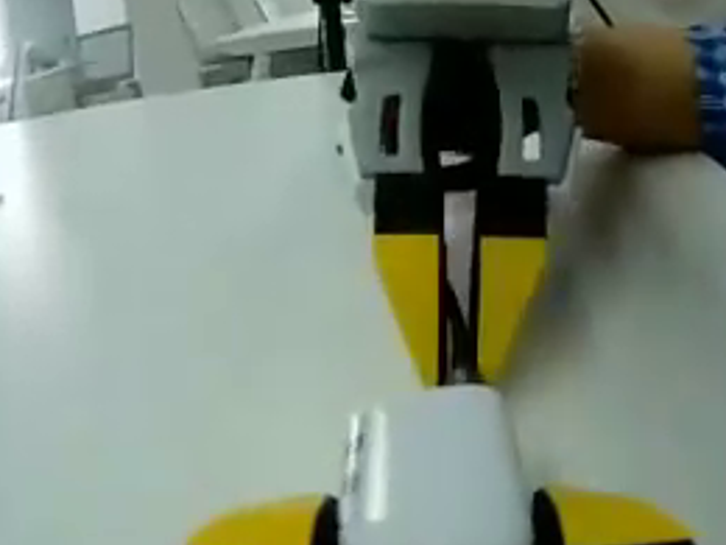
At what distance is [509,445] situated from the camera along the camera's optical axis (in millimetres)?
112

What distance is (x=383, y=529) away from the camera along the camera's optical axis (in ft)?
0.315

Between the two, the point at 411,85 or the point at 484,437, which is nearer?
the point at 484,437

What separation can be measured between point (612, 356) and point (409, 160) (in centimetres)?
9.3

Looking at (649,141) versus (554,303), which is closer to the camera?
(554,303)

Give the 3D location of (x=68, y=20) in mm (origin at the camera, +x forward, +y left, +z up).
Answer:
(3804, 2295, 1831)

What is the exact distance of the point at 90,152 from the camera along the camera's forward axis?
58.0 centimetres

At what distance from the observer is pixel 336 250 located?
0.284 metres

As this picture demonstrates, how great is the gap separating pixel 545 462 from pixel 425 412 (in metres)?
0.051

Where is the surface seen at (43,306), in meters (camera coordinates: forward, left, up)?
(0.268, 0.162, -0.020)

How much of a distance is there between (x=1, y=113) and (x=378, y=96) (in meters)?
3.261

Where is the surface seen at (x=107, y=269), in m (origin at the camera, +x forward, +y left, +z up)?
(0.297, 0.137, -0.001)

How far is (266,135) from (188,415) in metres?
0.380

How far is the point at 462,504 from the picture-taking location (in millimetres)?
98

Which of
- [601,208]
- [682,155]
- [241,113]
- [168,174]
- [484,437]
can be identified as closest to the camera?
[484,437]

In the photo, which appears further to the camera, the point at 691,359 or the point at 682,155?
the point at 682,155

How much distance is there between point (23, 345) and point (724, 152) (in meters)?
0.423

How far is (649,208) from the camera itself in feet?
0.920

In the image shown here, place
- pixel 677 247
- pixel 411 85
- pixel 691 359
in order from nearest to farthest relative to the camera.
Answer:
1. pixel 691 359
2. pixel 411 85
3. pixel 677 247

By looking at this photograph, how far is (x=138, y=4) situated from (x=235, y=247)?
5.535 m

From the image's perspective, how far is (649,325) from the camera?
0.634 feet

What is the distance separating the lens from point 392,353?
0.666 feet

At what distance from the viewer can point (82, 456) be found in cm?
17.0
